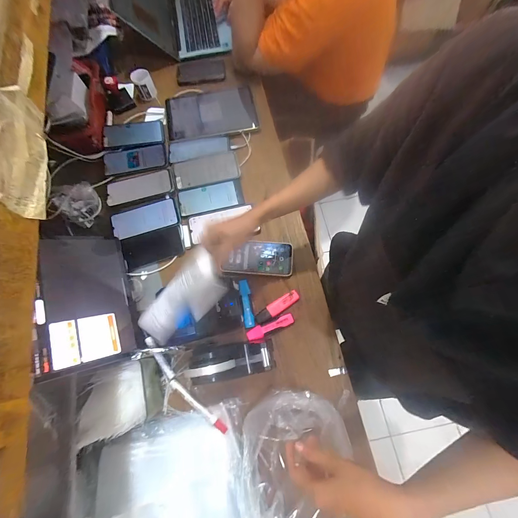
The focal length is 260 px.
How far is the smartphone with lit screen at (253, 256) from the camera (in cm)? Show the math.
Opposite edges: (222, 266), (292, 270)
Physical size parallel to the image plane ≈ 16.3 cm
Apparent size = sqrt((292 - 222)^2 + (270 - 266)^2) = 70 px
Depth = focal length * physical size / apparent size = 260 * 16.3 / 70 = 60.5 cm
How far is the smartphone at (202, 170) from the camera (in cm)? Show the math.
Opposite edges: (174, 177), (238, 163)
Physical size parallel to the image plane ≈ 16.9 cm
Apparent size = sqrt((238 - 174)^2 + (177 - 163)^2) = 66 px
Depth = focal length * physical size / apparent size = 260 * 16.9 / 66 = 66.6 cm
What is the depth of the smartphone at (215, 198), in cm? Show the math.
Opposite edges: (179, 206), (242, 192)
Physical size parallel to the image plane ≈ 16.2 cm
Apparent size = sqrt((242 - 179)^2 + (206 - 192)^2) = 65 px
Depth = focal length * physical size / apparent size = 260 * 16.2 / 65 = 64.8 cm
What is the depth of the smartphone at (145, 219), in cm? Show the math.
Opposite edges: (113, 229), (176, 209)
Physical size parallel to the image plane ≈ 16.3 cm
Apparent size = sqrt((176 - 113)^2 + (229 - 209)^2) = 66 px
Depth = focal length * physical size / apparent size = 260 * 16.3 / 66 = 64.2 cm
